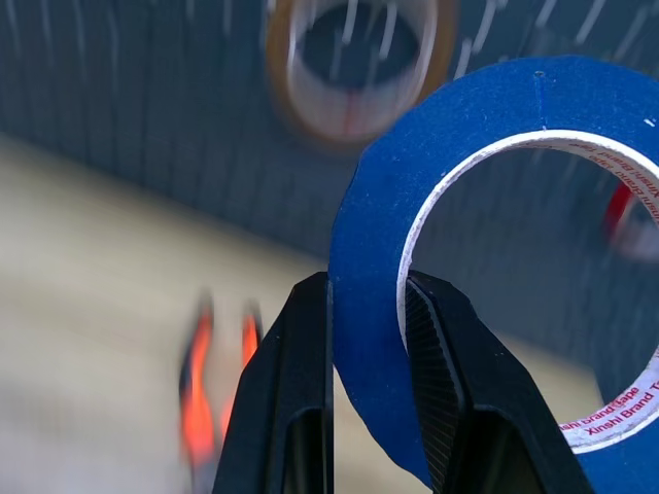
Input: Tell me the distance from the viewpoint to point (97, 392). In inches, please.
Output: 9.6 inches
Input: Report the depth value at point (449, 346). In inches, please.
Output: 2.7 inches
Input: What distance is point (82, 140) from the camera at, in inches?
Output: 12.6 inches
Input: Range to point (174, 57), in inches?
Output: 10.3 inches
Input: depth from camera for point (358, 259)
In inches, please.
Output: 3.7 inches
Input: Between point (283, 180) and point (448, 179), which is nearer the lens?
Output: point (448, 179)
Input: How far is point (82, 140) located from point (174, 57), in inches?
Output: 4.6 inches
